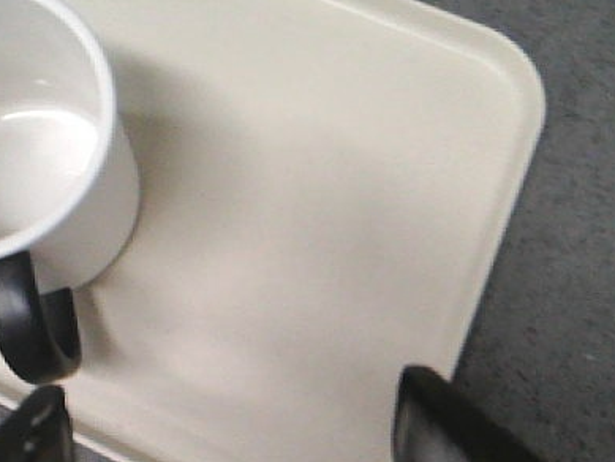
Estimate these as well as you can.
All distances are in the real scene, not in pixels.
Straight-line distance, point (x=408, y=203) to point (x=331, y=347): 6.7 cm.
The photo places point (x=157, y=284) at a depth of 30.4 cm.
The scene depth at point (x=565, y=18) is 35.5 cm.
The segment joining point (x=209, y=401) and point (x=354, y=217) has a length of 9.3 cm.
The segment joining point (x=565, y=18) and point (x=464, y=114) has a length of 6.8 cm.
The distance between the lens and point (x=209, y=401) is 29.4 cm.
